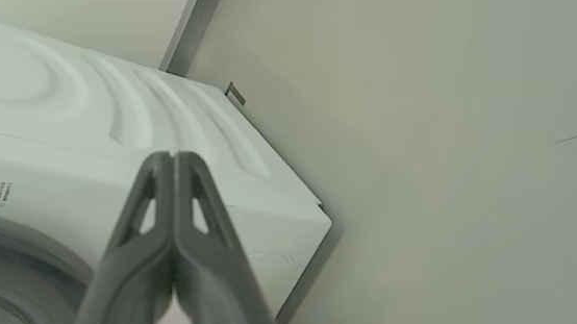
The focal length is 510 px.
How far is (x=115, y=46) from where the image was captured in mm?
1036

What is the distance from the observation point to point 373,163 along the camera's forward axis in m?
0.695

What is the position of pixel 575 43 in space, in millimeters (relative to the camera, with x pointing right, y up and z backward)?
(257, 109, -545)

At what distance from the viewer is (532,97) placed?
0.566 meters

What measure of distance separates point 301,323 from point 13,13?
0.771m

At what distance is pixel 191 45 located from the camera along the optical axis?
3.736 ft

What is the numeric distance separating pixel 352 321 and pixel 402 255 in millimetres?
105

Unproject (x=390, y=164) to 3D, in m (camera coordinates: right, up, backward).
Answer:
(0.117, -0.003, -0.674)

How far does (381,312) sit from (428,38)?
330 mm

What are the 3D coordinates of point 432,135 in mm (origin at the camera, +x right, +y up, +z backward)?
(156, 29, -638)

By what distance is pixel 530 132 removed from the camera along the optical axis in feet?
1.829

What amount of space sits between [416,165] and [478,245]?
0.121m

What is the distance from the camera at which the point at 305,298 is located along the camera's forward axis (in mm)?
732

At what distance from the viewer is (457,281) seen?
1.872ft

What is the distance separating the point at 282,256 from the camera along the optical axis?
667mm

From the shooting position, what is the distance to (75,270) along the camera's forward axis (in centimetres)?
48.4
